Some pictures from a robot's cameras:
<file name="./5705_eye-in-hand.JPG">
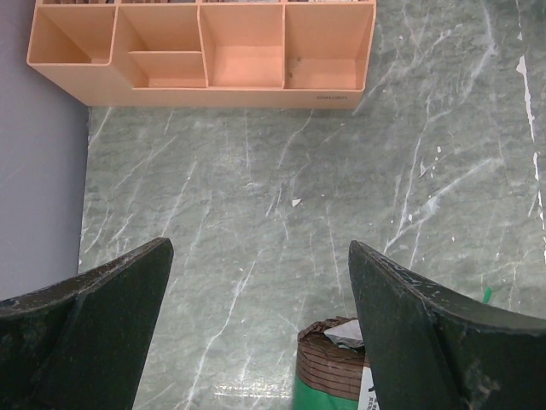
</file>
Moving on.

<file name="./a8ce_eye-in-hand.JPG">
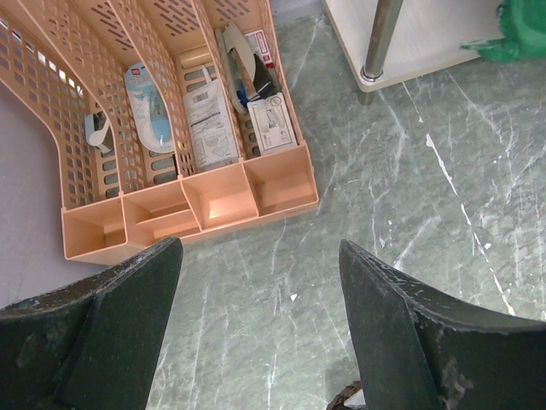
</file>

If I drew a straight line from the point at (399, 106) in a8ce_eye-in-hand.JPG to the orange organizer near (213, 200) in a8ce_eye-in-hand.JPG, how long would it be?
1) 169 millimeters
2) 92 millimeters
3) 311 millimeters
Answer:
3
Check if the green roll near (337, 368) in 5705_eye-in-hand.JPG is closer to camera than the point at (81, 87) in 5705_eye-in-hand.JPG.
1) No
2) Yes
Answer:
2
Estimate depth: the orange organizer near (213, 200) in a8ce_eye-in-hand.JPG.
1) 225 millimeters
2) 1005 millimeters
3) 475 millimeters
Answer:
3
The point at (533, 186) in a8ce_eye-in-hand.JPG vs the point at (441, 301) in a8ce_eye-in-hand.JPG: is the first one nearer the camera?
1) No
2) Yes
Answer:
1
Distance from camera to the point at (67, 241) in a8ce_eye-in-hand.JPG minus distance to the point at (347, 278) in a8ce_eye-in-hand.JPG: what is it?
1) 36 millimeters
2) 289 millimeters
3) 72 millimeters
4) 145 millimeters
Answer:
2
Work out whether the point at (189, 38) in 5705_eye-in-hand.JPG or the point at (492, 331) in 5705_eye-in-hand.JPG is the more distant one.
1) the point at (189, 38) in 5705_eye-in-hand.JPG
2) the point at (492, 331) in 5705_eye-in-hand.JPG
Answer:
1
